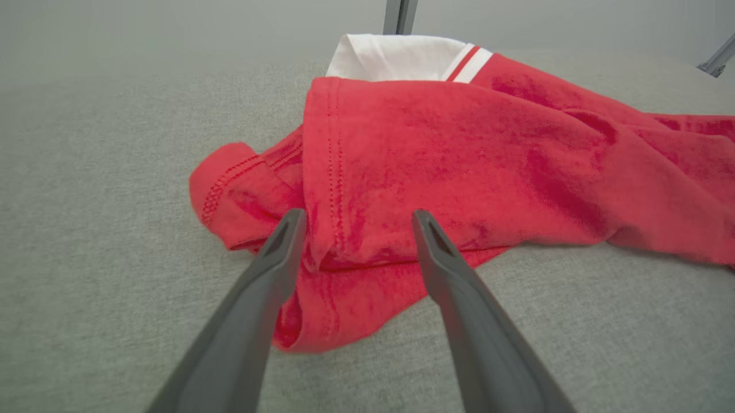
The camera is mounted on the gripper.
1. Give the depth of the point at (563, 204) relative to the camera. Roughly is fine.
approx. 15 cm
2. which is deeper the point at (254, 192) or the point at (320, 107)
the point at (320, 107)
3. Report the depth value at the point at (398, 159). Roughly is fine.
approx. 14 cm
